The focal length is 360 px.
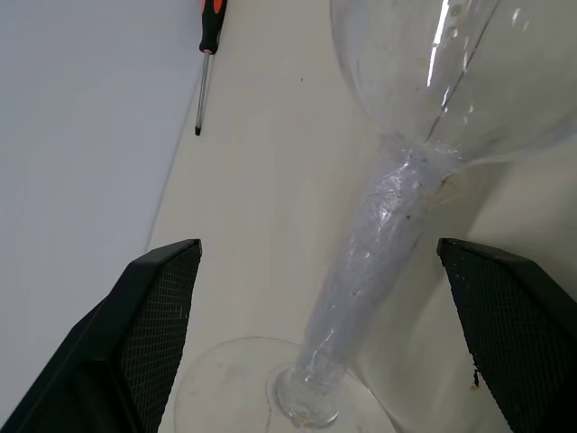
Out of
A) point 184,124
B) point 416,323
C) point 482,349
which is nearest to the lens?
point 482,349

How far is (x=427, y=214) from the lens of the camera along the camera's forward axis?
98 mm

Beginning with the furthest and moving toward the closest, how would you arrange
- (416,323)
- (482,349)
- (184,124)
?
(184,124) → (416,323) → (482,349)

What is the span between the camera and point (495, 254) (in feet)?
0.26

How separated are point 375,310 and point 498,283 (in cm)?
5.2

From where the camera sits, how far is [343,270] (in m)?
0.12

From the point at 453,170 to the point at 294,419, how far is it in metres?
0.12

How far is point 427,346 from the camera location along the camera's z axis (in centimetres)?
11.0

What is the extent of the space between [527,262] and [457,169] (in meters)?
0.03

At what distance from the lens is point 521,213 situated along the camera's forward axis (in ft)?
0.30

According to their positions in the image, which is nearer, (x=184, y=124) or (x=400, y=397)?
(x=400, y=397)

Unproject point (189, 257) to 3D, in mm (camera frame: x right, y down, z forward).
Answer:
(-24, 11, 93)

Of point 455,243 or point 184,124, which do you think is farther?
point 184,124

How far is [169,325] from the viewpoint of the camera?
7.4cm

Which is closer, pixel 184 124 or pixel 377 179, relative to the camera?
pixel 377 179

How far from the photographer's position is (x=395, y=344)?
12.0 centimetres

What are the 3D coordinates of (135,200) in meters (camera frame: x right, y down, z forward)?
(-0.201, -0.022, 0.489)

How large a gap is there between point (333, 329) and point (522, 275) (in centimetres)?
7.6

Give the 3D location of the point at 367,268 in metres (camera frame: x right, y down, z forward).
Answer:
(0.026, 0.016, 0.113)

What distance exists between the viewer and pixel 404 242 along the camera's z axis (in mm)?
105

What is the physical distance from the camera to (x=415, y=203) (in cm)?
9.6

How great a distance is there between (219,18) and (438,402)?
1.333ft
